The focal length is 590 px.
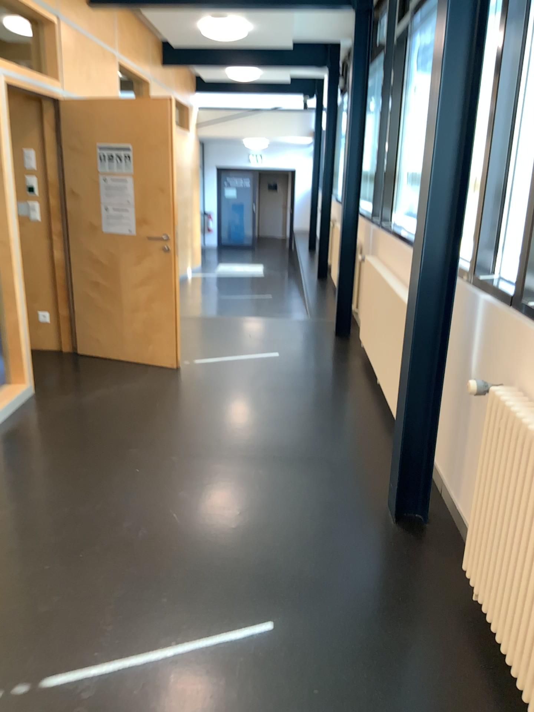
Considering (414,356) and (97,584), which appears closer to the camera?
(97,584)

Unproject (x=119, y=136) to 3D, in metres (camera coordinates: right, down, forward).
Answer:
(-1.09, -1.58, 4.43)

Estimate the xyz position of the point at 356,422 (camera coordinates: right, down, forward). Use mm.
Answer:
(580, 480, 3826)

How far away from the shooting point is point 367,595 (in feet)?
7.41

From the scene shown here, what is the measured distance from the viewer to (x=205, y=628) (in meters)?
2.08

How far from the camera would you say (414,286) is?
249 cm

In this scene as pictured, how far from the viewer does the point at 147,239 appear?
4578 millimetres

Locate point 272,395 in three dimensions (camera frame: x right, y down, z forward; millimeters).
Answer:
(48, 334, 4238)

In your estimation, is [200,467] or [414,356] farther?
[200,467]

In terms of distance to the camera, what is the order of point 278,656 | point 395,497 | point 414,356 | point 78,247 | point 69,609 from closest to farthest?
1. point 278,656
2. point 69,609
3. point 414,356
4. point 395,497
5. point 78,247

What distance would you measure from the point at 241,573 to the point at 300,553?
0.28 meters

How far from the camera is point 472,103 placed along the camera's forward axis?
93.0 inches

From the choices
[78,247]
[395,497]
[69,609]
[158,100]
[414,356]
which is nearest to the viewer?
[69,609]

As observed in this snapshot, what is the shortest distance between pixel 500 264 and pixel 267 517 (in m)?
1.55

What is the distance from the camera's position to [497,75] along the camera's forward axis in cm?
249

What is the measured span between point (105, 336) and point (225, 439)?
1904mm

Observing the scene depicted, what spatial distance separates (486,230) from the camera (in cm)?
270

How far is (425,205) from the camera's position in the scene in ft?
7.97

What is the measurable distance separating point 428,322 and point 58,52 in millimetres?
3491

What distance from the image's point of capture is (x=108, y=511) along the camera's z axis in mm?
2760

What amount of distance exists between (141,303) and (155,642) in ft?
10.2

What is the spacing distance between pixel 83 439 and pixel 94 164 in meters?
2.24

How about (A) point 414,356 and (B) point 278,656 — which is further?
(A) point 414,356
